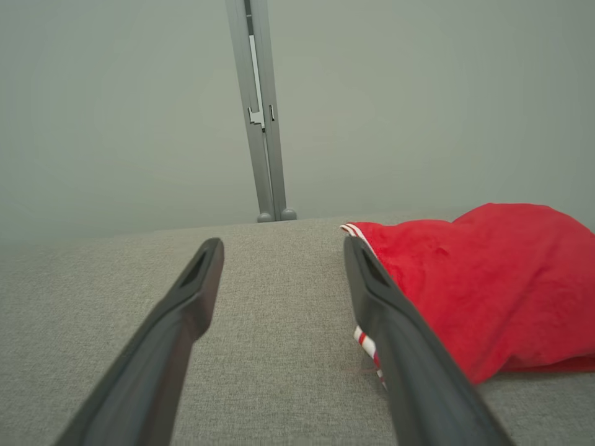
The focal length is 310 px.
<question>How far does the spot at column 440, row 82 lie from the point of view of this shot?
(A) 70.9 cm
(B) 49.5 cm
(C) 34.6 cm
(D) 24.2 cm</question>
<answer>B</answer>
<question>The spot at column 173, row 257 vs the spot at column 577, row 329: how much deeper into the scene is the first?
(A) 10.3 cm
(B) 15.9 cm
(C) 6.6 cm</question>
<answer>B</answer>
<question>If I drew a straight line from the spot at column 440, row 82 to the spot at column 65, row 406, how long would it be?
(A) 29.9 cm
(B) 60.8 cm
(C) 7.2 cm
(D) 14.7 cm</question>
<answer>B</answer>
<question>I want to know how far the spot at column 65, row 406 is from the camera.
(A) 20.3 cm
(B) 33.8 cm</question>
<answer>A</answer>
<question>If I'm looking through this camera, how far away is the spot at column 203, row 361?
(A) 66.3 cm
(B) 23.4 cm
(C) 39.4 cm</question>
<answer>B</answer>
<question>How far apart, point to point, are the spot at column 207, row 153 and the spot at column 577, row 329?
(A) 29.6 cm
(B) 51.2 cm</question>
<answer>B</answer>
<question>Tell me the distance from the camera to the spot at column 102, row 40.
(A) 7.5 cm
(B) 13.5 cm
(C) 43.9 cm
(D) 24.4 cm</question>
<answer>C</answer>
